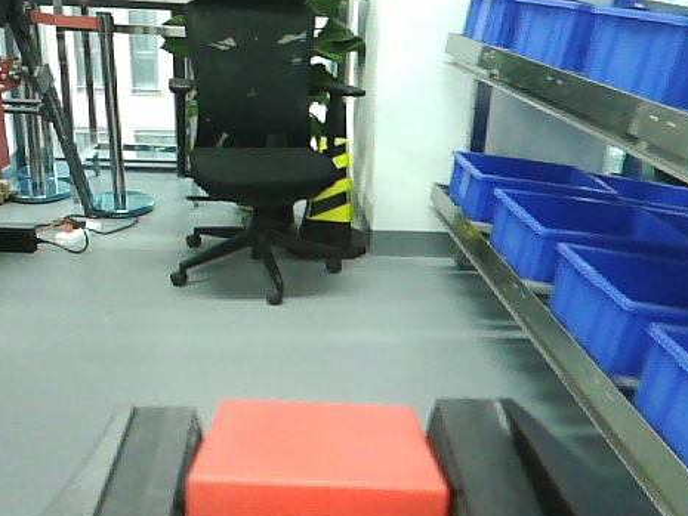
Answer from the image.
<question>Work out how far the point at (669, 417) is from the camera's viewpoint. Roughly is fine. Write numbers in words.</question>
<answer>One hundred twenty-three centimetres.</answer>
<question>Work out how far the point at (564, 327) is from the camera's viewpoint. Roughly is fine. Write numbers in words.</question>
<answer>One hundred sixty-five centimetres.</answer>
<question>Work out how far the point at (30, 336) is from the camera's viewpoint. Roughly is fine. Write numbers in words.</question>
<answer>Two hundred sixteen centimetres.</answer>
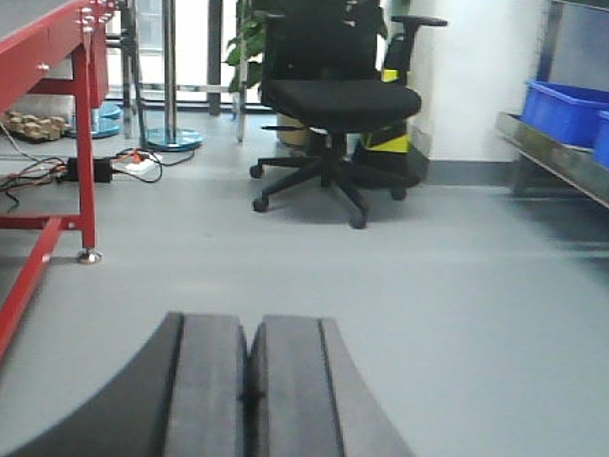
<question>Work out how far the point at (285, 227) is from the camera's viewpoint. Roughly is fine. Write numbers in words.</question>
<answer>Two hundred thirty-six centimetres.</answer>
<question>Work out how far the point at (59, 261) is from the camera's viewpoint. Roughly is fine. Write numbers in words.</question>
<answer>One hundred ninety-seven centimetres.</answer>
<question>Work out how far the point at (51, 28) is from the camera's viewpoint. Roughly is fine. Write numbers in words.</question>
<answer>One hundred twenty-six centimetres.</answer>
